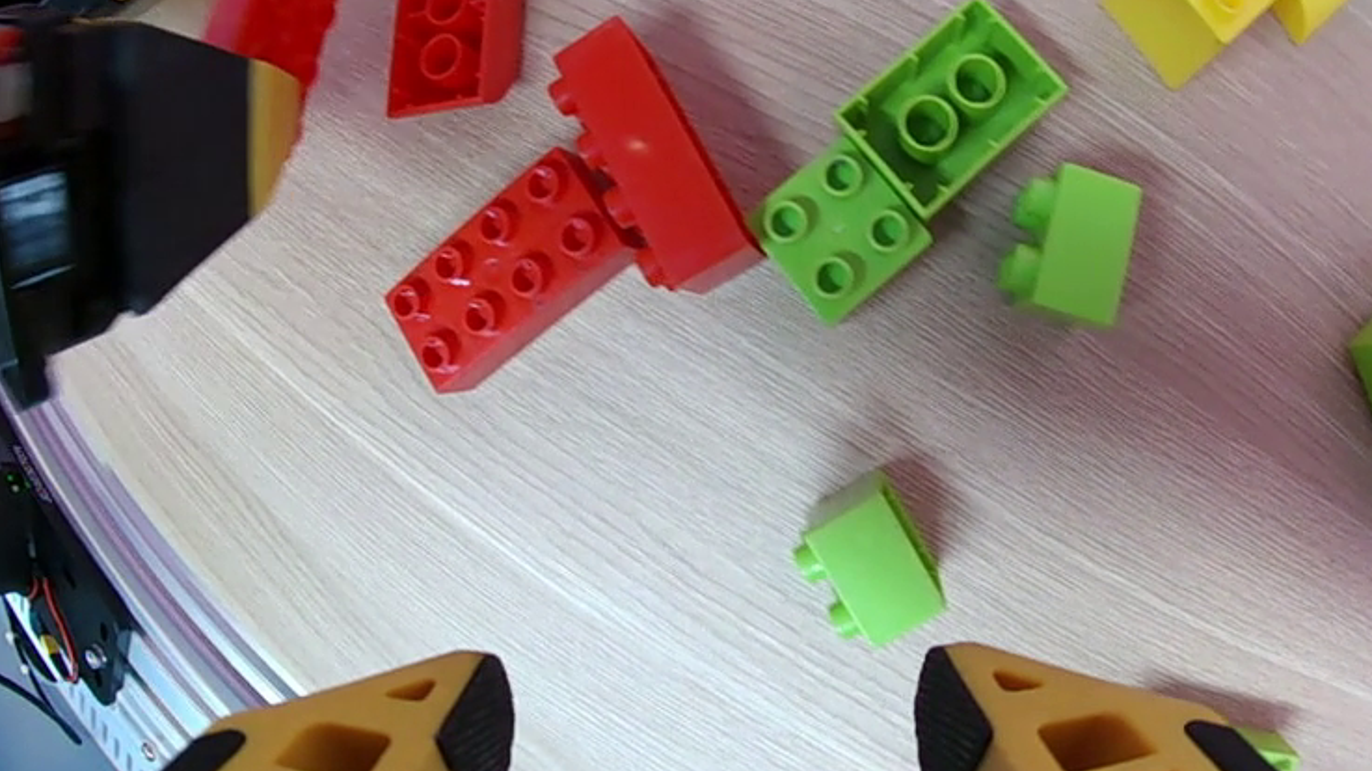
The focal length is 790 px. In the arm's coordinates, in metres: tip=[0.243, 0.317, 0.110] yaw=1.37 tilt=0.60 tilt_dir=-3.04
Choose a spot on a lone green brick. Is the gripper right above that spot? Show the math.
Lone green brick: at (872, 557)
Where the gripper would land: (785, 553)
Offset right in the picture ≈ 0.019 m
Offset up in the picture ≈ 0.000 m
Picture right, in the arm's axes = (cos(yaw), sin(yaw)) = (cos(1.37), sin(1.37)) = (0.199, 0.980)
Picture up, in the arm's axes = (-sin(yaw), cos(yaw)) = (-0.980, 0.199)
Move = offset right × picture right + offset up × picture up = 0.019 × (0.199, 0.980) + 0.000 × (-0.980, 0.199) = (0.004, 0.019) m
Goal = tip + move = (0.243, 0.317) + (0.004, 0.019) = (0.247, 0.336) m
Length of the move = √(0.004² + 0.019²) = 0.019 m
Lined up (within 0.02 m)? 0.019 < 0.02, so yes
